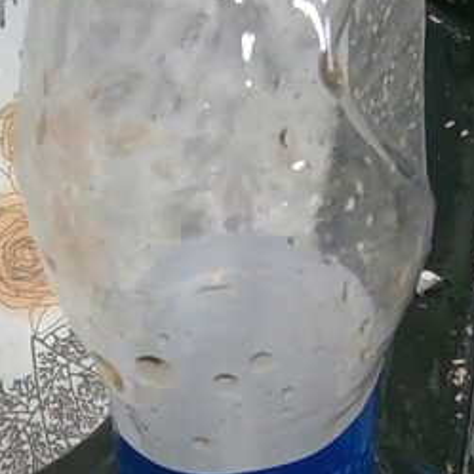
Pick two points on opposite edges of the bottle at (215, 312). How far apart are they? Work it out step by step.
Actual size ≈ 3.8 cm
Edges: (65, 312), (400, 312)
Apparent size = 400 − 65 = 335 px
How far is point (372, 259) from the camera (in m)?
0.076
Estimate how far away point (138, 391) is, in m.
0.082
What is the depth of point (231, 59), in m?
0.069
